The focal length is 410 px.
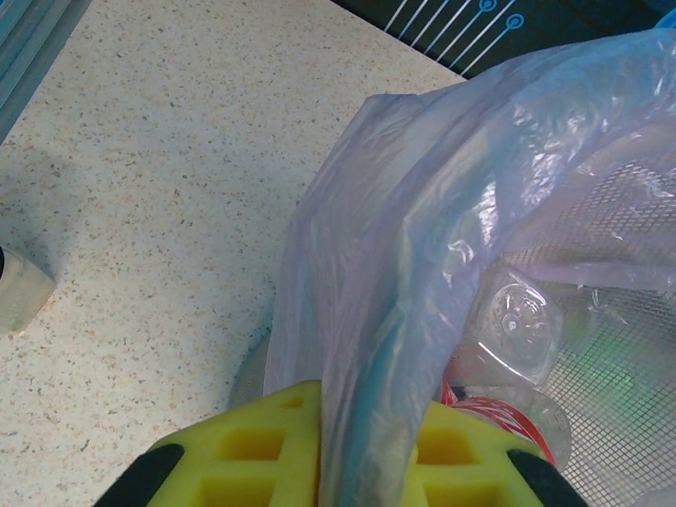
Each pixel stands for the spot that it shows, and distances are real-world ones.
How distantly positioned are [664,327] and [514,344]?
0.225ft

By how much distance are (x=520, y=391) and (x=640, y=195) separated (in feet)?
0.42

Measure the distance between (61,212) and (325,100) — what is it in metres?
0.26

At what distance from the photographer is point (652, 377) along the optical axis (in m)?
0.20

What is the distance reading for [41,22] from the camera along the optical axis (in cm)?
33.0

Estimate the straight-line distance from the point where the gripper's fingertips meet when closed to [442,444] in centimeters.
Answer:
2.8

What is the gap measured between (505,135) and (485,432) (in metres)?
0.05

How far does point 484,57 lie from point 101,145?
0.42 m

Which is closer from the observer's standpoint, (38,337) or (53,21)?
(38,337)

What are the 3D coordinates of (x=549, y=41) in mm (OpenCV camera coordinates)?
(231, -230, 443)

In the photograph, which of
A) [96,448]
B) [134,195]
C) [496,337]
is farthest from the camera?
[134,195]

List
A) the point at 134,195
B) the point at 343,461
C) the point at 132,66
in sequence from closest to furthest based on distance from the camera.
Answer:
the point at 343,461
the point at 134,195
the point at 132,66

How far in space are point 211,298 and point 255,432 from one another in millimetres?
271

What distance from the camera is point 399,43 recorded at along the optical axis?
1.564ft

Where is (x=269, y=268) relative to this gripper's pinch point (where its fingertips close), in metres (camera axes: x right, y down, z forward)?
(-0.059, -0.021, 0.258)

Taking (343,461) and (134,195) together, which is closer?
(343,461)

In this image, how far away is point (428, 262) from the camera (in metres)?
0.06

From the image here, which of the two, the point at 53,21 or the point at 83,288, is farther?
the point at 53,21

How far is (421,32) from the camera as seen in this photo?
18.34 inches

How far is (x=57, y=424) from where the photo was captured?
269 mm

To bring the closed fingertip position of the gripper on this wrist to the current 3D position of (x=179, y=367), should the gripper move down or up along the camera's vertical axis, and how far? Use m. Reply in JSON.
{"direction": "down", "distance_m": 0.051}

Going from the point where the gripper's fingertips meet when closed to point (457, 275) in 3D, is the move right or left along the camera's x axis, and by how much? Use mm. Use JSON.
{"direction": "right", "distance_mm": 17}

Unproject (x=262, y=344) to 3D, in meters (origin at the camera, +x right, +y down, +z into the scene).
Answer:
(-0.061, 0.075, 0.334)

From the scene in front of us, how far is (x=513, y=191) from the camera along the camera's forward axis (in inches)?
2.67

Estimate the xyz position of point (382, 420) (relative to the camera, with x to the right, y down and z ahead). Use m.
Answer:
(0.006, 0.023, 0.057)

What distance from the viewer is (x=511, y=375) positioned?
0.764 feet

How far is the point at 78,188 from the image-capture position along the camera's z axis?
30.7 centimetres
